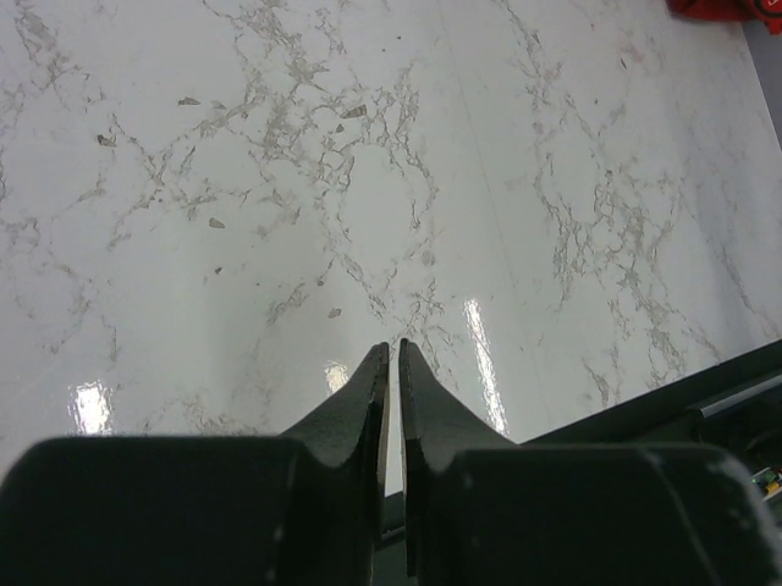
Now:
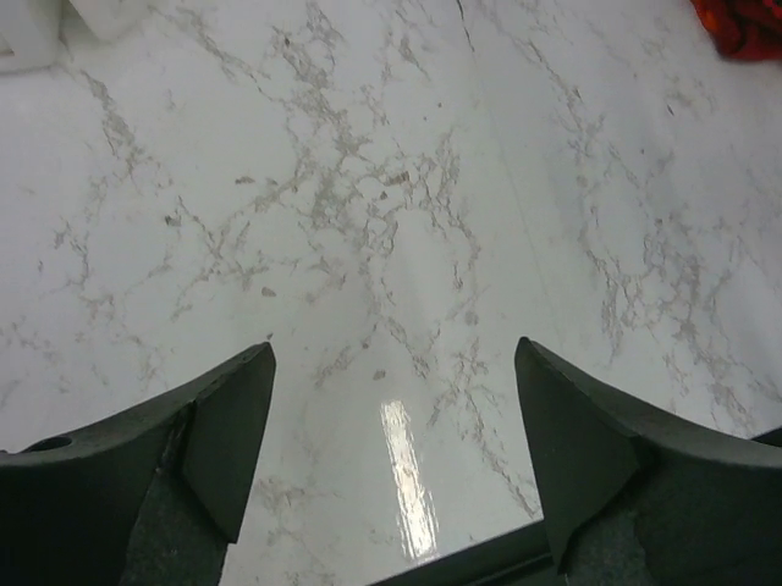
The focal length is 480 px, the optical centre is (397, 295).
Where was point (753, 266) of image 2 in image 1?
[691, 220]
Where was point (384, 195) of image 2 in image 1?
[340, 128]
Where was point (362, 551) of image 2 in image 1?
hidden
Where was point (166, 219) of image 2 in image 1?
[98, 138]
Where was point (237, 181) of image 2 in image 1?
[180, 101]
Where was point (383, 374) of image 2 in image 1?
[338, 312]
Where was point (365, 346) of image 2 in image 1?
[320, 283]
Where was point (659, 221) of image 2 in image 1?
[609, 172]
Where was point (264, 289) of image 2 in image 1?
[212, 221]
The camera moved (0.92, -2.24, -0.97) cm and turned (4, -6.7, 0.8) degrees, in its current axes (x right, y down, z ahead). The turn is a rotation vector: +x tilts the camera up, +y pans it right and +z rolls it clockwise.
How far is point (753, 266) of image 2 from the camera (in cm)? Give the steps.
Same point in image 1: (691, 220)
Lens distortion: small
With the camera's turn undone = (691, 220) rotated by (-4, 6.7, -0.8) degrees = (770, 244)
Parallax in y = 244 - 266 = -22 px
Pixels from centre = 244 - 295 = -51 px
Depth = (focal length * move down - pixels from centre * move ahead) / parallax = (480 * (-2.24) - (-51) * (-0.97)) / (-22) = (-1075.2 - 49.47) / (-22) = -1124.67 / (-22) = 51.1 cm
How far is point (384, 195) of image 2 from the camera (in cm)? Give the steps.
Same point in image 1: (340, 128)
Lens distortion: small
With the camera's turn undone = (340, 128) rotated by (-4, 6.7, -0.8) degrees = (395, 166)
Parallax in y = 166 - 195 = -29 px
Pixels from centre = 166 - 295 = -129 px
Depth = (focal length * move down - pixels from centre * move ahead) / parallax = (480 * (-2.24) - (-129) * (-0.97)) / (-29) = (-1075.2 - 125.13) / (-29) = -1200.33 / (-29) = 41.4 cm
